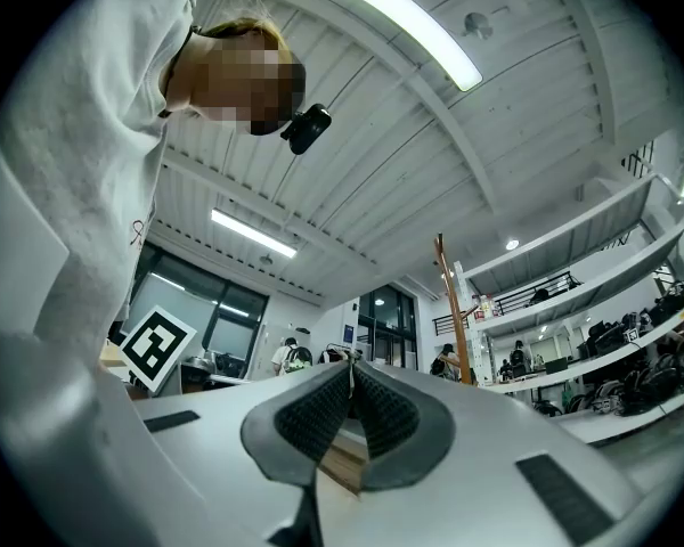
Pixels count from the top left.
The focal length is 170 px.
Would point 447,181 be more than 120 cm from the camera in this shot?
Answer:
Yes
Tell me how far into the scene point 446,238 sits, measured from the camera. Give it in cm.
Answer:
196.7 cm or so.
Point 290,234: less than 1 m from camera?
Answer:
No
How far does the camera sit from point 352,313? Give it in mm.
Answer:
It's about 4643 mm away.
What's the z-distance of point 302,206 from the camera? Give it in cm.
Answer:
I'd say 205.8 cm.
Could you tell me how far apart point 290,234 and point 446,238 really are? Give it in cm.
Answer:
Somewhere around 217.9 cm.
